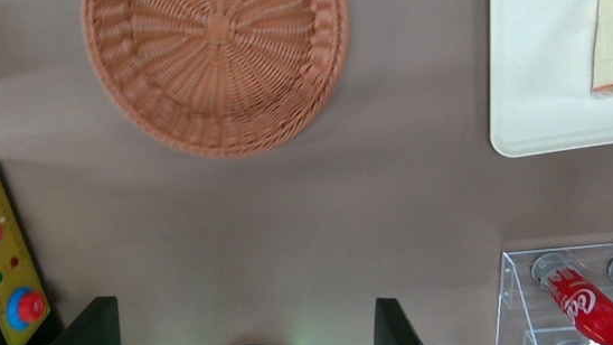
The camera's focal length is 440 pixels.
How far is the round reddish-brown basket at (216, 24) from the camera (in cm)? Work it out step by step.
Actual size: about 28.7 cm
Edges: (84, 23), (347, 23)
Size in the image = 347 - 84 = 263 px
Depth = focal length * actual size / size in the image = 440 * 28.7 / 263 = 48.0 cm
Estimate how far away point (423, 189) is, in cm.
59.4
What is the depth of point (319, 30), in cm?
49.1
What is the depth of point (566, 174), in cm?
57.6
